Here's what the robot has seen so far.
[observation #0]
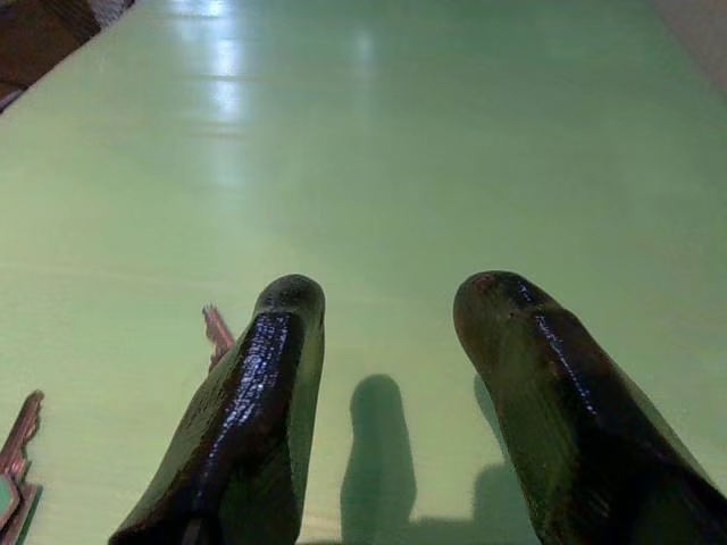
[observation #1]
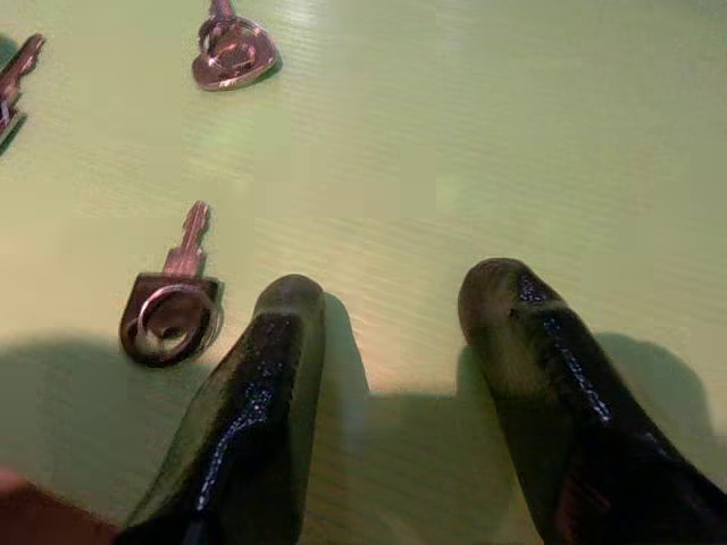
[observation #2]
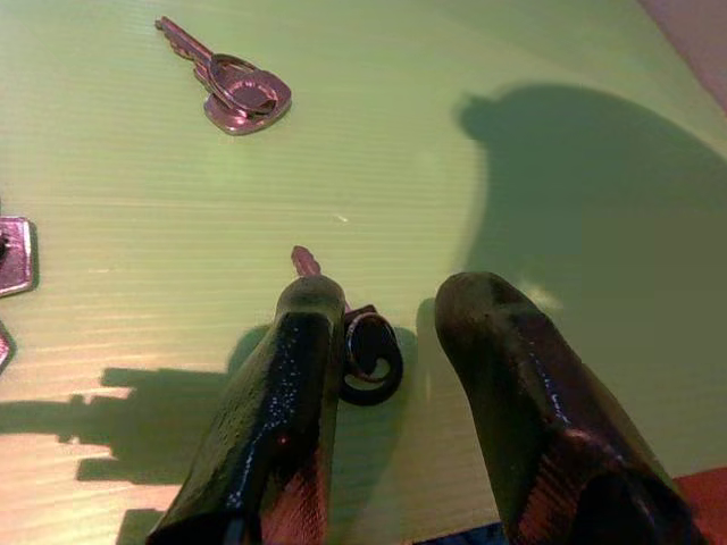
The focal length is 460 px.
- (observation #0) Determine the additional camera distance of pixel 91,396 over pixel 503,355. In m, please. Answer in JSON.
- {"answer_m": 0.062}
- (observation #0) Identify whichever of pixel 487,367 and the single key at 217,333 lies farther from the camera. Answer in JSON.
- {"answer": "single key at 217,333"}
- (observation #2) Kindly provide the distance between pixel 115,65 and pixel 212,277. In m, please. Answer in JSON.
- {"answer_m": 0.090}
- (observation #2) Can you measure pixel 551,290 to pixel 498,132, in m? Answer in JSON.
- {"answer_m": 0.078}
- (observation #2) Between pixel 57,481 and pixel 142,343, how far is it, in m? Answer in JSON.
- {"answer_m": 0.032}
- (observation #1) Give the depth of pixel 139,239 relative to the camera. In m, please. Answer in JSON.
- {"answer_m": 0.125}
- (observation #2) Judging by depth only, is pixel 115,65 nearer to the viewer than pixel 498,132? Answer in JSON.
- {"answer": true}
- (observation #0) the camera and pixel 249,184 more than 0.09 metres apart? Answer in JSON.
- {"answer": true}
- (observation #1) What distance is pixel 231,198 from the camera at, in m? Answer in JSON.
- {"answer_m": 0.135}
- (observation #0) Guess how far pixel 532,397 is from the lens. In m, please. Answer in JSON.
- {"answer_m": 0.072}
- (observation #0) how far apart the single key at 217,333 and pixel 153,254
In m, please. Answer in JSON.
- {"answer_m": 0.053}
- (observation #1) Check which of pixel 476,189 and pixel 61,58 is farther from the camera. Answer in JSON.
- {"answer": "pixel 61,58"}
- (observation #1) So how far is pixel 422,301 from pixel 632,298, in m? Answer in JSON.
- {"answer_m": 0.051}
